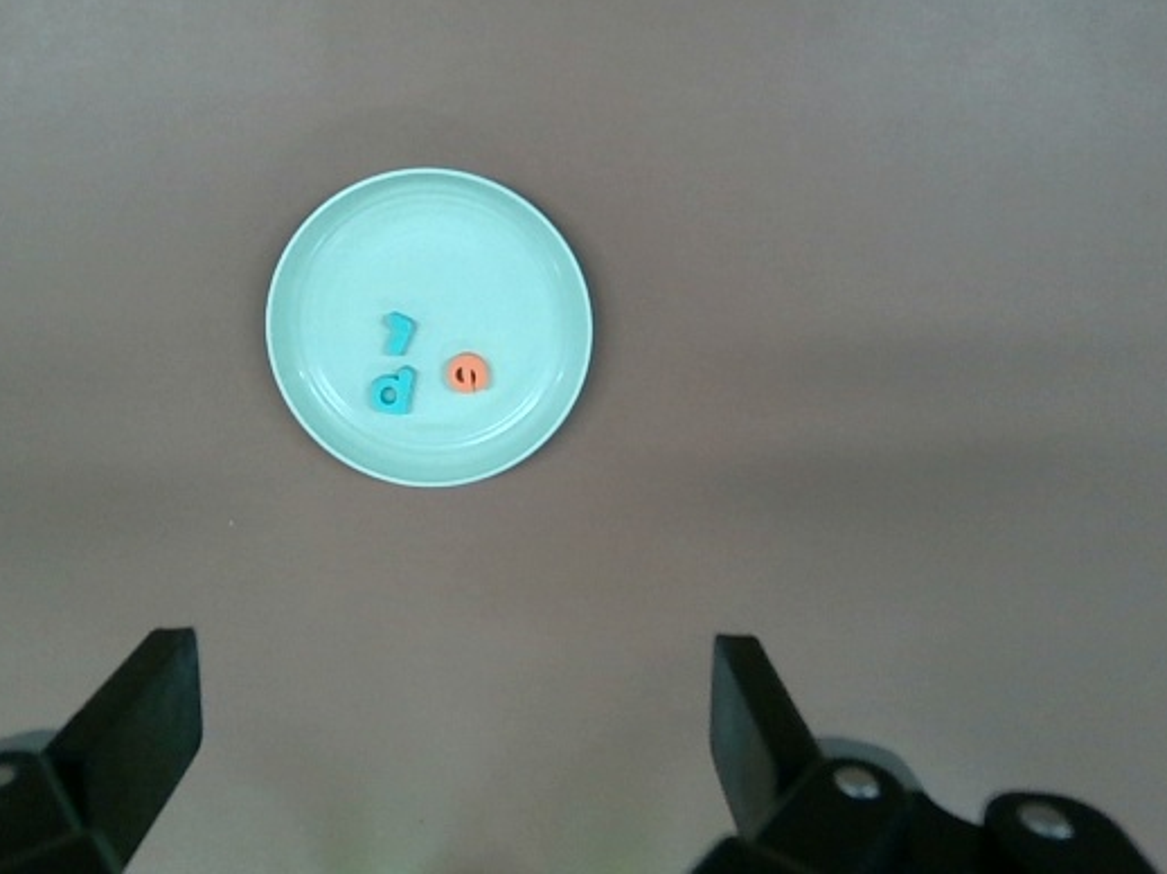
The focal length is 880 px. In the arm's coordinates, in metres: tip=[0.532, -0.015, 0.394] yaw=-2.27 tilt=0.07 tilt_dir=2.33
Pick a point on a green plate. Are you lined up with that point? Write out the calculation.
Green plate: at (327, 235)
Spot straight below the gripper: (502, 317)
Gap right in the picture ≈ -0.105 m
Gap up in the picture ≈ 0.052 m
Picture right, in the arm's axes = (cos(yaw), sin(yaw)) = (cos(-2.27), sin(-2.27)) = (-0.644, -0.765)
Picture up, in the arm's axes = (-sin(yaw), cos(yaw)) = (0.765, -0.644)
Move = gap right * picture right + gap up * picture up = -0.105 * (-0.644, -0.765) + 0.052 * (0.765, -0.644) = (0.107, 0.047) m
Goal = tip + move = (0.532, -0.015) + (0.107, 0.047) = (0.639, 0.032) m
Distance to move = sqrt(0.107^2 + 0.047^2) = 0.117 m
Lined up (within 0.02 m)? 0.117 >= 0.02, so no
